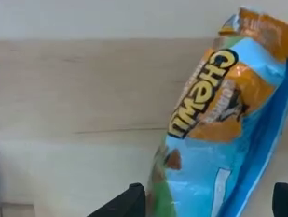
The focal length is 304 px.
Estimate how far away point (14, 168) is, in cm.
14.2
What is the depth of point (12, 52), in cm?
12.8
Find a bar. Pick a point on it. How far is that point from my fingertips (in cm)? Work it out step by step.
Where the fingertips would meet: at (216, 200), depth ~ 10.9 cm
Bar: at (217, 150), depth ~ 10.6 cm
Ahead = object depth - fingertip depth = 10.6 - 10.9 = -0.3 cm
Right of the fingertips ~ 0.0 cm
Down from the fingertips ~ -1.8 cm
Distance = sqrt(ahead**2 + right**2 + down**2) = sqrt((-0.3)**2 + 0.0**2 + (-1.8)**2) = 1.8 cm
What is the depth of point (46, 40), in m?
0.125
